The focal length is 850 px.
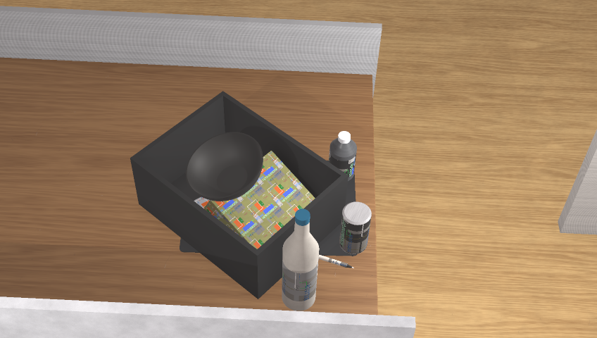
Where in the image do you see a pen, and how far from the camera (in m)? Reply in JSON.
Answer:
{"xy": [334, 261], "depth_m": 1.968}

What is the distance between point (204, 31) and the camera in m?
2.302

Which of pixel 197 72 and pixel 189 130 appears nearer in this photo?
pixel 189 130

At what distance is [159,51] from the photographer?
236.2cm

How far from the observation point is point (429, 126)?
10.475 feet

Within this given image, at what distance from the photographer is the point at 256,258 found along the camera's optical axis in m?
1.790

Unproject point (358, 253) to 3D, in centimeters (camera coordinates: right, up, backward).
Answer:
(14.1, -19.7, -199.0)

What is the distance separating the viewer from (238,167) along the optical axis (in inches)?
77.88

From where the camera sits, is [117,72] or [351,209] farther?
[117,72]

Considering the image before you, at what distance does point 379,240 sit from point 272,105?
0.757 metres

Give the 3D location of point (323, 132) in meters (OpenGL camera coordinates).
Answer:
(0.066, 0.096, -2.247)

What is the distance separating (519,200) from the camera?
9.748 ft

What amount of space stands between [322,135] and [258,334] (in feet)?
3.062

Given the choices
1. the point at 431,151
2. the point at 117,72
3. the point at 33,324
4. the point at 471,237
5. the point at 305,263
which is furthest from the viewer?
the point at 431,151

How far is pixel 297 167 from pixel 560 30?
6.482ft

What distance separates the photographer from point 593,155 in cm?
257.8

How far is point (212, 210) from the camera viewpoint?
1.959 m

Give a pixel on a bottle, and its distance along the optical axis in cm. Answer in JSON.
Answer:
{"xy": [343, 153], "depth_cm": 206.2}

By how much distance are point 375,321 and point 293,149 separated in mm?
720
